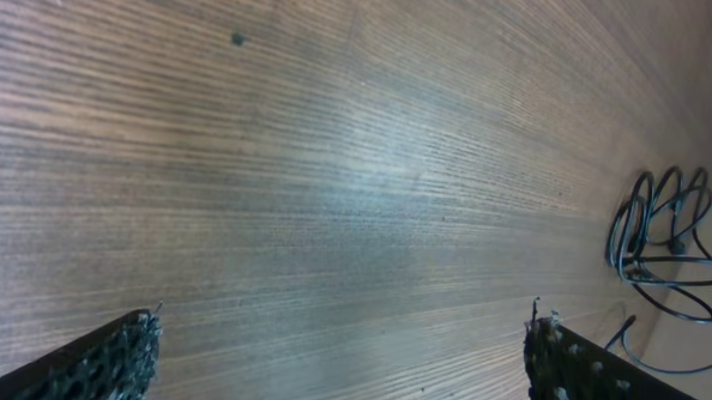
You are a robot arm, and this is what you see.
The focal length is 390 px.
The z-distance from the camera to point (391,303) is 240mm.
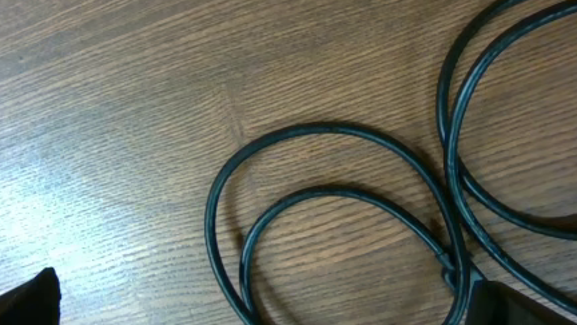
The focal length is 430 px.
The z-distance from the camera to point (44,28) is 233mm.
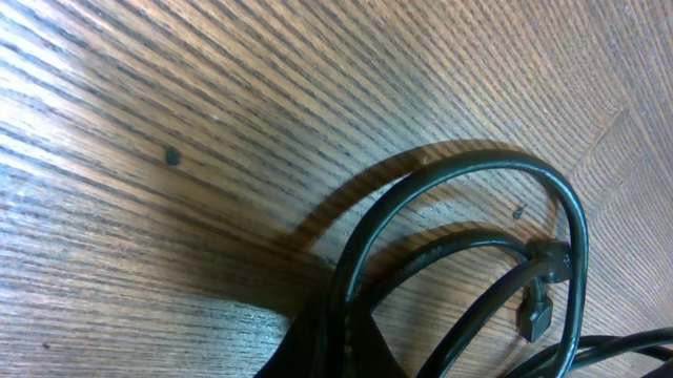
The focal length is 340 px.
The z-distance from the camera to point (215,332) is 86mm.
